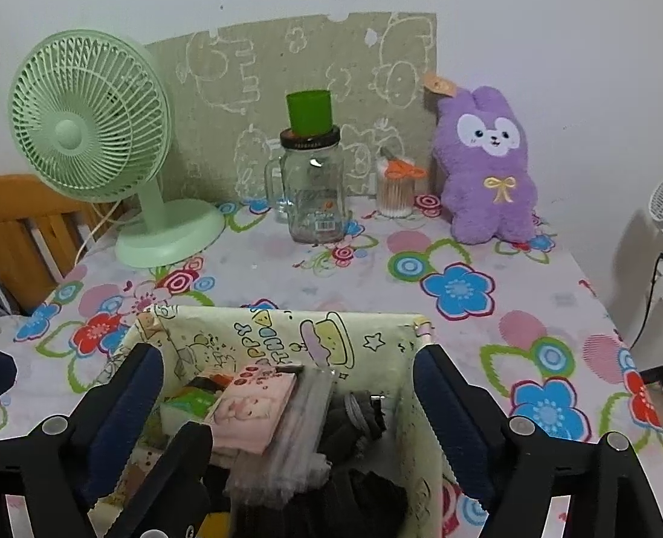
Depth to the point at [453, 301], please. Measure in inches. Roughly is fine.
Maybe 15 in.
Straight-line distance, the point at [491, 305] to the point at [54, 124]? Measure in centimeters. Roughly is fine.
About 50 cm.
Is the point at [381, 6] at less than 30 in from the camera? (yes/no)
Yes.
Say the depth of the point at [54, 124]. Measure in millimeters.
About 291 mm from the camera.
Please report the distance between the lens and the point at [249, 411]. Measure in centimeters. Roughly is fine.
Around 19 cm.
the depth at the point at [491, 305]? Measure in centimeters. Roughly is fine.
Close to 37 cm.
